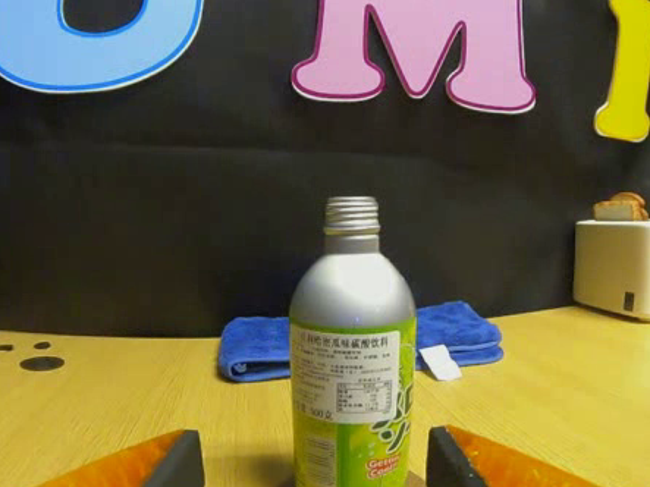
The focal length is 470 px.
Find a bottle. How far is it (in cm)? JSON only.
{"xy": [351, 304], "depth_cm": 20.4}
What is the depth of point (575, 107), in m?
0.623
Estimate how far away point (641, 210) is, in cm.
61.0
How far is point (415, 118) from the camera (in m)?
0.580
